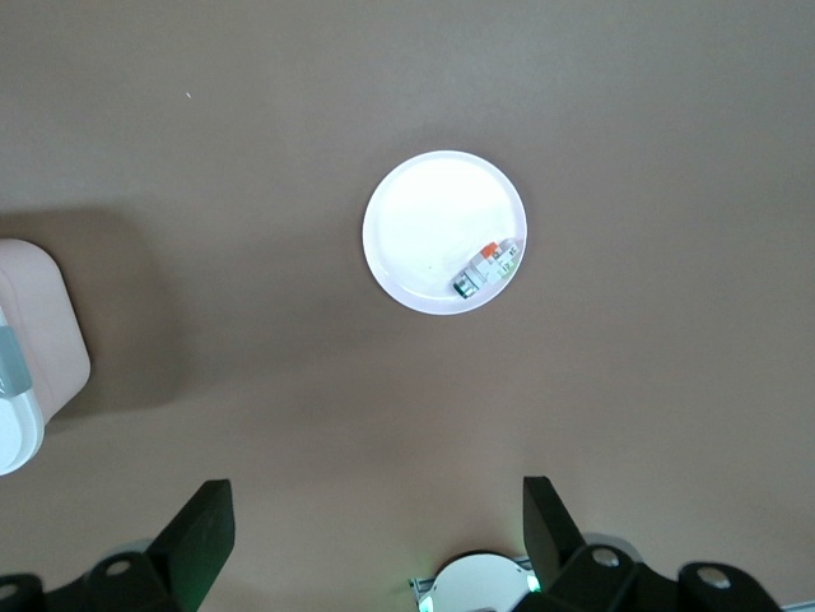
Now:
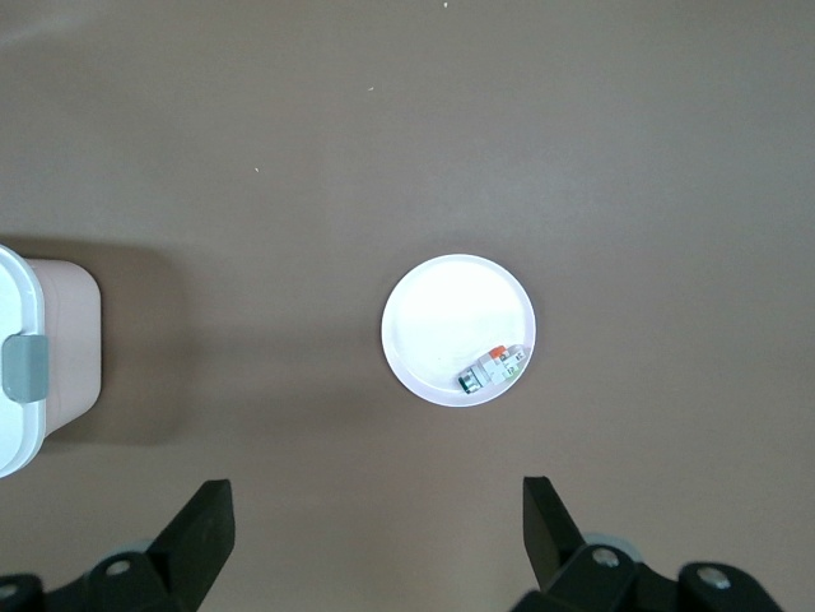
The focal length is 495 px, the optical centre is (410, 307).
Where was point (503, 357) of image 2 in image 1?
[496, 255]
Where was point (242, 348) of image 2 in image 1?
[223, 294]
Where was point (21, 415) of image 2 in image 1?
[11, 409]
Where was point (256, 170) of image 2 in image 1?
[188, 95]
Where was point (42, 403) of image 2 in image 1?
[30, 393]
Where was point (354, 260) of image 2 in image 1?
[320, 179]
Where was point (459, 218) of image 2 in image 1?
[425, 110]
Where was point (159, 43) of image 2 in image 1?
out of view
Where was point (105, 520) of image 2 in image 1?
[134, 481]
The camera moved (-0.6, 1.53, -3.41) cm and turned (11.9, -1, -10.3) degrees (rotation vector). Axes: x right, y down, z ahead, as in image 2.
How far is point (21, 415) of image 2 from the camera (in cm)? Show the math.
In image 1: (11, 409)
Lens distortion: small
Without the rotation = (11, 409) rotated by (-11.9, 1, 10.3) degrees = (-16, 442)
Disparity in x = -16 − 21 = -37 px
Pixels from centre = -16 − 410 = -426 px
Depth = (focal length × move right − pixels from centre × move ahead) ÷ disparity = (495 × (-0.6) − (-426) × (-3.41)) ÷ (-37) = (-297 − 1452.66) ÷ (-37) = -1749.66 ÷ (-37) = 47.3 cm
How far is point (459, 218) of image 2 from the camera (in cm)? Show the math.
In image 1: (425, 110)
Lens distortion: small
Without the rotation = (425, 110) rotated by (-11.9, 1, 10.3) degrees = (457, 227)
Disparity in y = 227 − 218 = 9 px, too small to triangulate
Depth ≈ 59.4 cm
